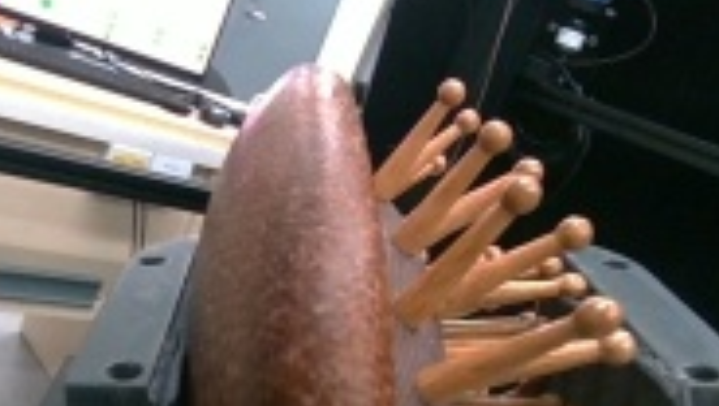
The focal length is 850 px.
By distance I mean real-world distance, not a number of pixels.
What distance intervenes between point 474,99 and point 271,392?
1.405 m

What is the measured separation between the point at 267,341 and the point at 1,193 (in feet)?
4.571

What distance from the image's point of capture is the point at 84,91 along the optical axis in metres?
1.445

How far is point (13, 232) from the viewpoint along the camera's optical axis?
1.387 metres

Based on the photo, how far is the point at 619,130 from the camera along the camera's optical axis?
1367 millimetres

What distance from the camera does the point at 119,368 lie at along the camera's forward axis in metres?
0.081

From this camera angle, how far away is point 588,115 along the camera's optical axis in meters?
1.419

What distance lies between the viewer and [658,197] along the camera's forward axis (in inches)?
54.48

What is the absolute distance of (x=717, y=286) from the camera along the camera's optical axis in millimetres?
1294

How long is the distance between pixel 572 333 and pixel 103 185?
42.50 inches

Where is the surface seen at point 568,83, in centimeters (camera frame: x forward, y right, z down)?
(147.7, 34.8, -19.9)

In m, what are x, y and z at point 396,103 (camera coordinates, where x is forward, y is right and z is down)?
(1.433, 0.058, -0.164)

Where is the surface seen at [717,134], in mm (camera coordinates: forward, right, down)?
(1322, 531, -100)

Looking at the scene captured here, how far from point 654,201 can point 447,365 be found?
1372 mm

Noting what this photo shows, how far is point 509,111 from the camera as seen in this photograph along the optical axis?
151.8 cm

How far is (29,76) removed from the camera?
1380 mm

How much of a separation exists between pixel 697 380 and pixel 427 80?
4.517 ft
